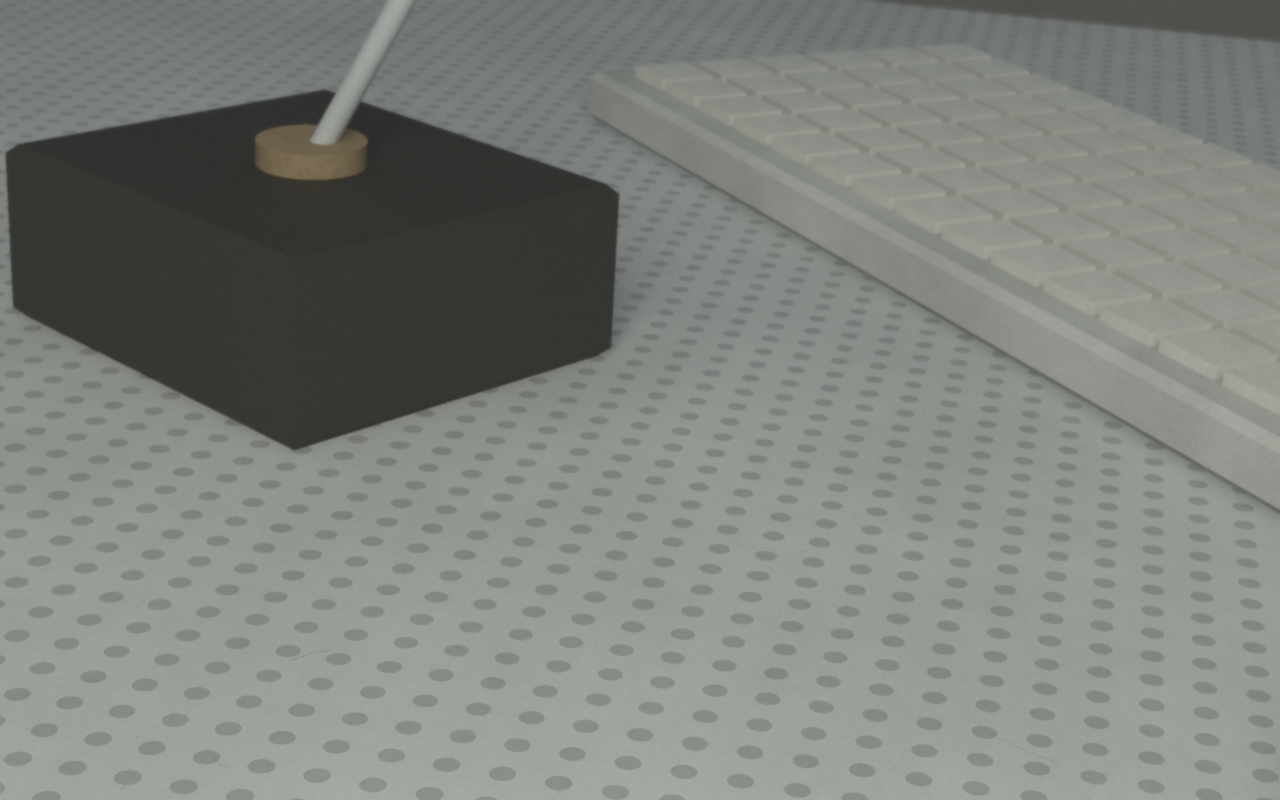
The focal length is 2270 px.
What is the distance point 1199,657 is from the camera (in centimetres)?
36.3

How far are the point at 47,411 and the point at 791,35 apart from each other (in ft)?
1.278

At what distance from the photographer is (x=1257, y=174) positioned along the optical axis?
1.865 ft

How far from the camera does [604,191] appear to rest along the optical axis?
1.499 feet

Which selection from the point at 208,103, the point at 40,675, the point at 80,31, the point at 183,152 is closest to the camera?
the point at 40,675

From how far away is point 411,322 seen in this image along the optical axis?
0.427 metres

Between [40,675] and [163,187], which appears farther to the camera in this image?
[163,187]

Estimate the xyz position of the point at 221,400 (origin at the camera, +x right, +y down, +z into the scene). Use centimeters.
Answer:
(-7.9, 0.0, 42.8)

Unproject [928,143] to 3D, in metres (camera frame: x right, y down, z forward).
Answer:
(0.074, -0.066, 0.581)

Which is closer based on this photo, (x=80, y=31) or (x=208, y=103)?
(x=208, y=103)

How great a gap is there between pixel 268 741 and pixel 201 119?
0.200 meters

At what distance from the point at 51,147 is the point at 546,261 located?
0.104 m

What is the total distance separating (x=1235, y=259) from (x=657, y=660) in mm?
211

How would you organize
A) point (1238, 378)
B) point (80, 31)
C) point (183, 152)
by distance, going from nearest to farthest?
1. point (1238, 378)
2. point (183, 152)
3. point (80, 31)

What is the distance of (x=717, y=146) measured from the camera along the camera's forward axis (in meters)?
0.582

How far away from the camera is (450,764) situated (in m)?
0.320

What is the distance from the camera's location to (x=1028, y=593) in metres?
0.381

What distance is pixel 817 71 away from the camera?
2.110ft

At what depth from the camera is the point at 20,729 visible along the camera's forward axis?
1.057 ft

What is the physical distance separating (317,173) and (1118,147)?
23.2cm

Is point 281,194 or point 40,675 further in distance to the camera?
point 281,194

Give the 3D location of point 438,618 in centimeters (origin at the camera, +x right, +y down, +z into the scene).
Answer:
(-3.2, 3.5, 36.0)

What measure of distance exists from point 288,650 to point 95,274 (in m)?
0.130
